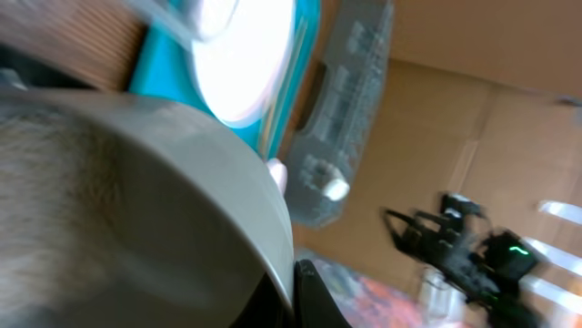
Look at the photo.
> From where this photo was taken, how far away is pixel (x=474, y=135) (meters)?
Roughly 1.022 m.
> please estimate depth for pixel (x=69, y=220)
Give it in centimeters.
Depth: 11.8 cm.
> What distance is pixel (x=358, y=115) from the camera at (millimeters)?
Maybe 623 mm.
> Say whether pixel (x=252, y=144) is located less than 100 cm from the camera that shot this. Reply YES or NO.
YES
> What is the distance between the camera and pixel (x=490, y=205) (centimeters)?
About 99.3 cm.
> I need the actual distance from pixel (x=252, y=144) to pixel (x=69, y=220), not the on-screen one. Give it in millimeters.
Estimated: 317 mm.
